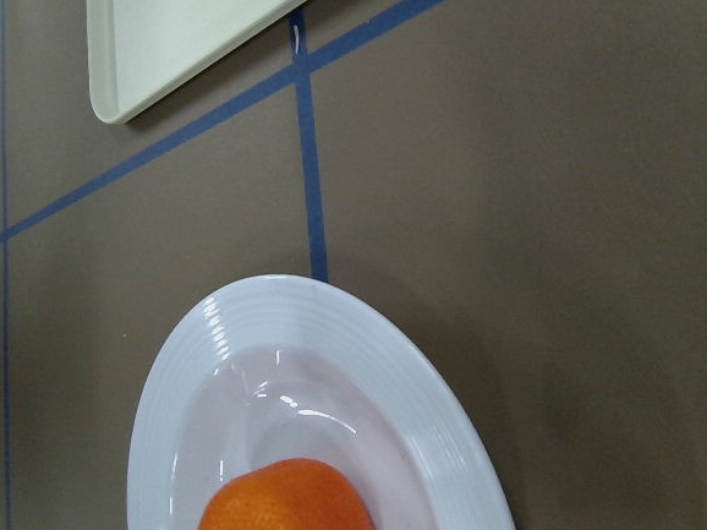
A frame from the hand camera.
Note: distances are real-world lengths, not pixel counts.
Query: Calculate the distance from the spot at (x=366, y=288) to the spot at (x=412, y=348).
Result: Approximately 0.062m.
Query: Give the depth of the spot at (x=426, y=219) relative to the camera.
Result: Approximately 0.234m.
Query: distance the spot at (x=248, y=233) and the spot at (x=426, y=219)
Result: Approximately 0.113m.
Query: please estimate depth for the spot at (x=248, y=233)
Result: Approximately 0.305m.
